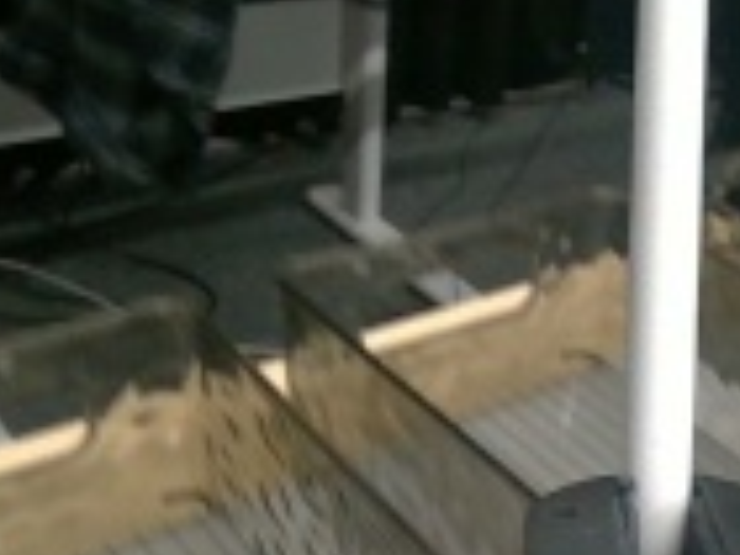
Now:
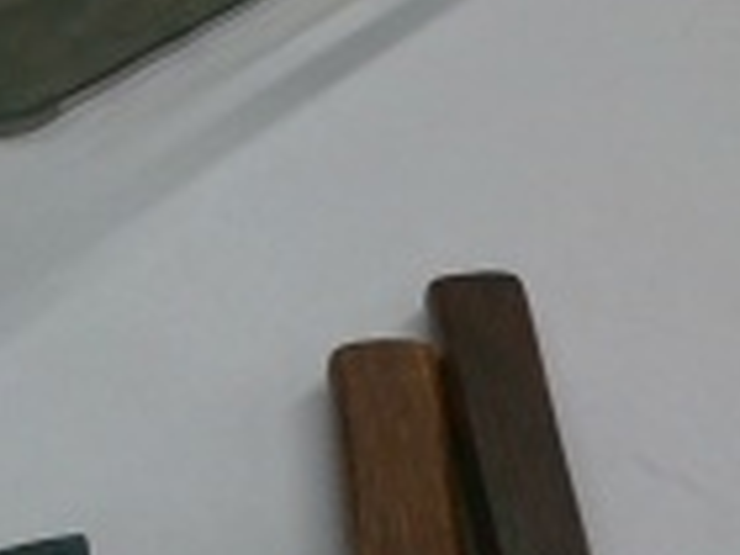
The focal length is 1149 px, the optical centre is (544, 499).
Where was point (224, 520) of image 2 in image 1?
out of view
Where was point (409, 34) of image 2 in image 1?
out of view
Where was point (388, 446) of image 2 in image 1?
out of view
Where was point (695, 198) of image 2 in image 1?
out of view
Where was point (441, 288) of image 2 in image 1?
out of view
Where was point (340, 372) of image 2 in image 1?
out of view
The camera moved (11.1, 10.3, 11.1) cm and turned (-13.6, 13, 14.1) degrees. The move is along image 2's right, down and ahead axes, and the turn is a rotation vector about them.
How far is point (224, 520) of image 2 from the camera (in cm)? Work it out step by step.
Match in image 1: out of view, so can't triangulate
Depth by eye ≈ 15.9 cm
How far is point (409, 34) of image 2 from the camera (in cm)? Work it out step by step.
Match in image 1: out of view, so can't triangulate
Depth by eye ≈ 24.4 cm
